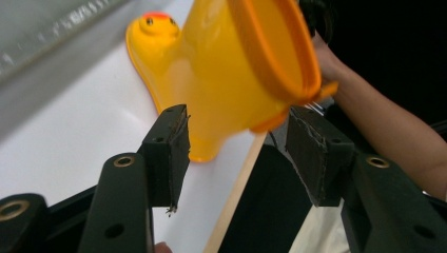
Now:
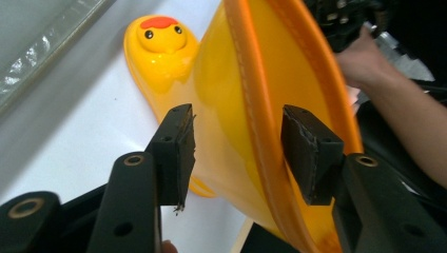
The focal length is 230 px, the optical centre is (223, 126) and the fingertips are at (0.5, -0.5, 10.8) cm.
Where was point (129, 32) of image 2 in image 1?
[132, 22]
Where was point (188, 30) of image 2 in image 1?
[180, 25]
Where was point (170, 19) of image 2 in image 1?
[167, 15]
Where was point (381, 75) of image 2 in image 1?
[335, 68]
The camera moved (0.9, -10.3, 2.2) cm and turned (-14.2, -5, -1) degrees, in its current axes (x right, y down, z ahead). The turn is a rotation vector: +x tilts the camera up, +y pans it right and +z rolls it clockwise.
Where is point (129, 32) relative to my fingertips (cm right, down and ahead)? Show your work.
Same point in image 1: (132, 22)
Lens distortion: small
Without the rotation = (132, 22) rotated by (14.2, 5, 1) degrees = (145, -54)
Parallax in y = -54 - 32 = -86 px
Pixels from centre = -54 - 126 = -180 px
Depth = (focal length * move down - pixels from centre * move ahead) / parallax = (230 * (-10.3) - (-180) * 2.2) / (-86) = (-2369 - (-396)) / (-86) = -1973 / (-86) = 22.9 cm
Right of the camera: about -9.5 cm
Down from the camera: about -9.5 cm
Offset = (right, down, depth) - fingertips = (-9.5, -9.5, 22.9) - (0.5, -0.5, 10.8) = (-10.0, -9.0, 12.1) cm
Between the fingers? no
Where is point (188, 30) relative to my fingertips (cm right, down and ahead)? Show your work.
Same point in image 1: (180, 25)
Lens distortion: small
Without the rotation = (180, 25) rotated by (14.2, 5, 1) degrees = (198, -52)
Parallax in y = -52 - 30 = -82 px
Pixels from centre = -52 - 126 = -178 px
Depth = (focal length * move down - pixels from centre * move ahead) / parallax = (230 * (-10.3) - (-178) * 2.2) / (-82) = (-2369 - (-391.6)) / (-82) = -1977.4 / (-82) = 24.1 cm
Right of the camera = (x - centre x) * depth / focal length = (188 - 223) * 24.1 / 230 = -3.7 cm
Down from the camera = (y - centre y) * depth / focal length = (30 - 126) * 24.1 / 230 = -10.1 cm
Offset = (right, down, depth) - fingertips = (-3.7, -10.1, 24.1) - (0.5, -0.5, 10.8) = (-4.2, -9.6, 13.3) cm
Between the fingers? no
